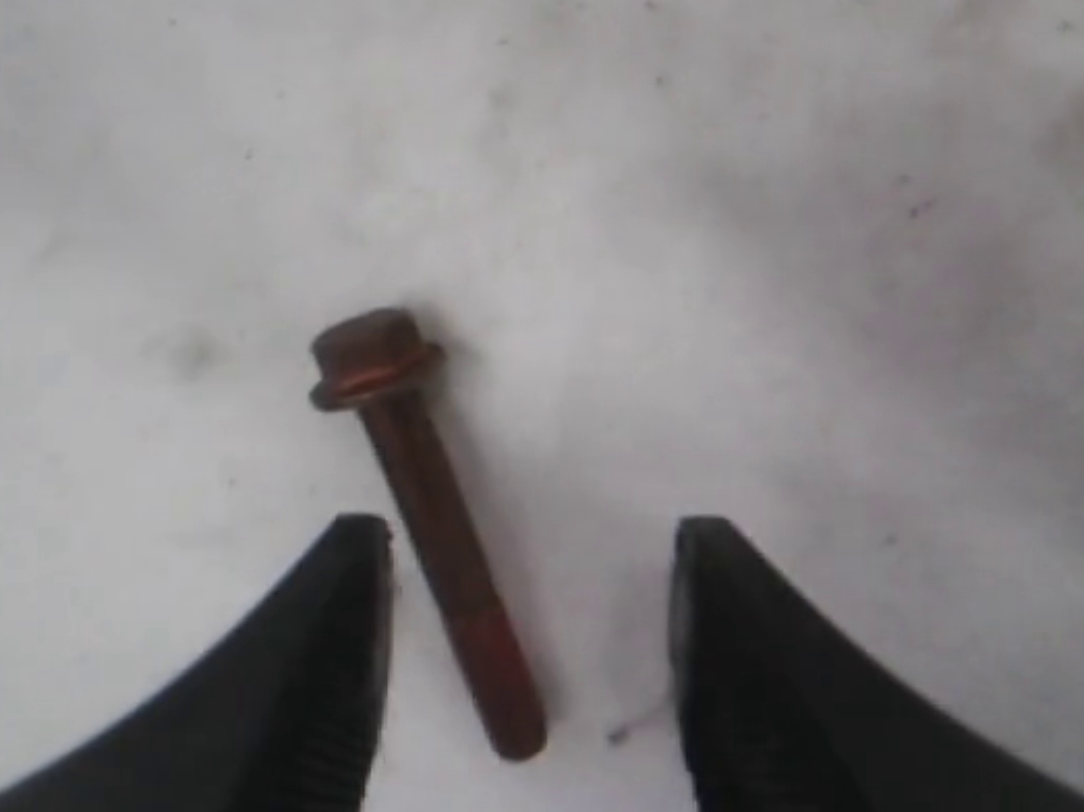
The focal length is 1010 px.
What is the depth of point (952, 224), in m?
0.142
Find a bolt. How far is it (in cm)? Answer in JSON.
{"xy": [376, 359], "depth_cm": 14.3}
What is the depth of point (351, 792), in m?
0.100
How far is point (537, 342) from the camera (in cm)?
15.3
